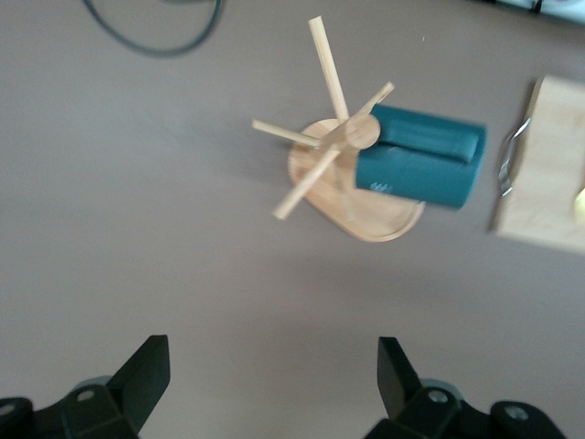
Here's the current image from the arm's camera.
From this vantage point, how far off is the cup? 282mm
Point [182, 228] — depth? 532mm
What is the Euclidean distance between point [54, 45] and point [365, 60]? 435mm
